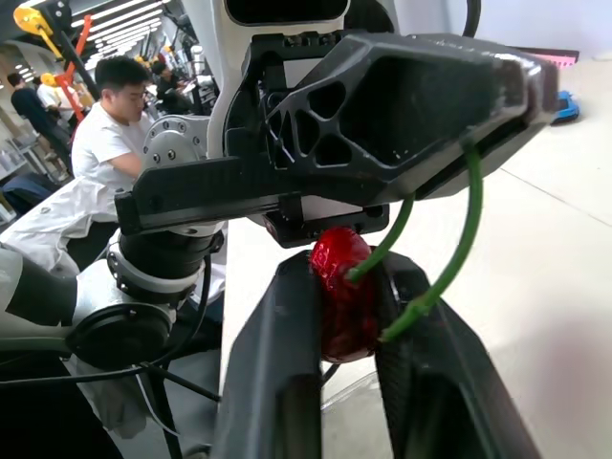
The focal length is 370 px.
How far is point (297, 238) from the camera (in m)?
0.111
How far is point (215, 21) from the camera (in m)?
0.116
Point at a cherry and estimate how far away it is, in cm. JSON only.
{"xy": [338, 288], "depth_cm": 7.5}
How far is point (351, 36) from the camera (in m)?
0.063
